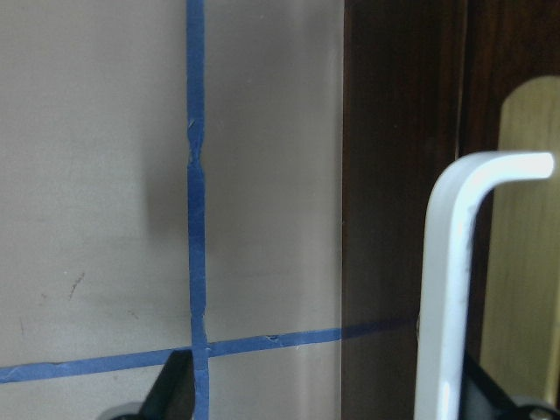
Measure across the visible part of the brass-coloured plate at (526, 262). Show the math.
Real size ≈ 9.9 cm
Edges: (519, 86), (519, 395)
Apparent size = 395 - 86 = 309 px
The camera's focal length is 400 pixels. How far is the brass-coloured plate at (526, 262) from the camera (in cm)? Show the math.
Depth = focal length · real size / apparent size = 400 · 9.9 / 309 = 12.8 cm
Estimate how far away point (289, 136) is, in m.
0.26
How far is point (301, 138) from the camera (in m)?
0.26
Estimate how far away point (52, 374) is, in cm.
24.7
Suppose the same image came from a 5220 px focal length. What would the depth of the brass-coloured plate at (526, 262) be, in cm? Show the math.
Depth = focal length · real size / apparent size = 5220 · 9.9 / 309 = 167.2 cm
